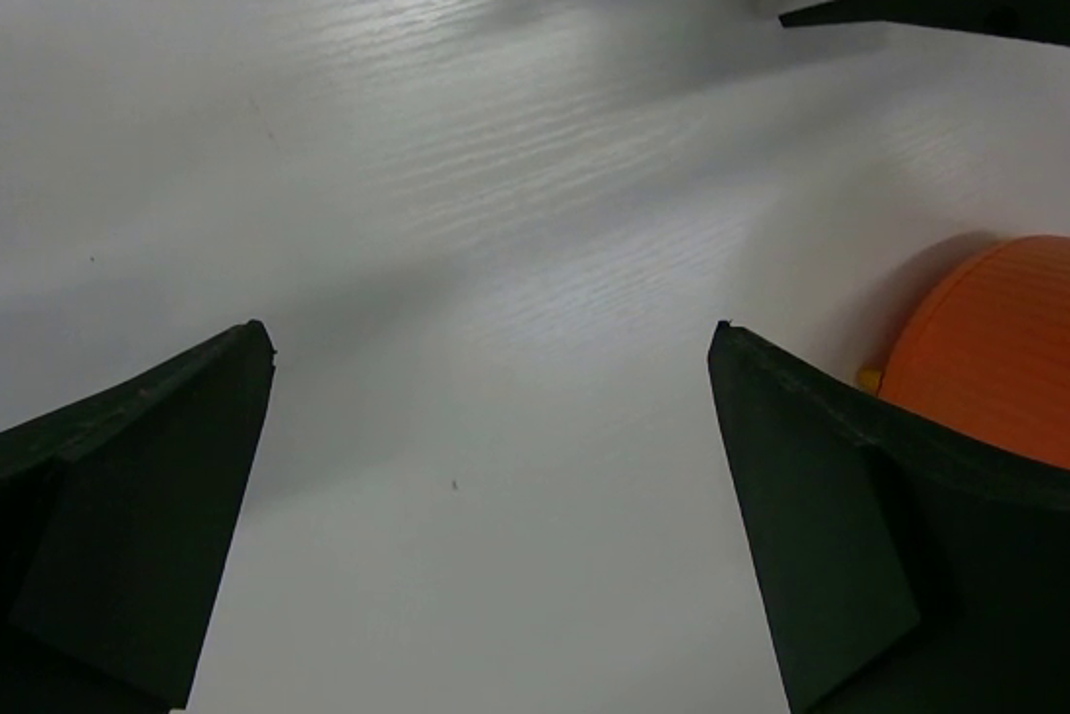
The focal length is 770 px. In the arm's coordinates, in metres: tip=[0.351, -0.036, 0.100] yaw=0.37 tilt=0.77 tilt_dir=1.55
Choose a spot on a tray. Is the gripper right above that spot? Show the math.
Tray: at (1033, 337)
Going straight down, the gripper lands at: (394, 262)
Error right in the image ≈ 0.206 m
Error up in the image ≈ -0.031 m
Image right, in the arm's axes = (cos(yaw), sin(yaw)) = (cos(0.37), sin(0.37)) = (0.932, 0.362)
Image up, in the arm's axes = (-sin(yaw), cos(yaw)) = (-0.362, 0.932)
Move = error right · image right + error up · image up = 0.206 · (0.932, 0.362) + (-0.031) · (-0.362, 0.932) = (0.203, 0.046) m
New position = tip + move = (0.351, -0.036) + (0.203, 0.046) = (0.554, 0.010) m
Distance to move = √(0.203² + 0.046²) = 0.208 m
Lined up (within 0.02 m)? 0.208 ≥ 0.02, so no
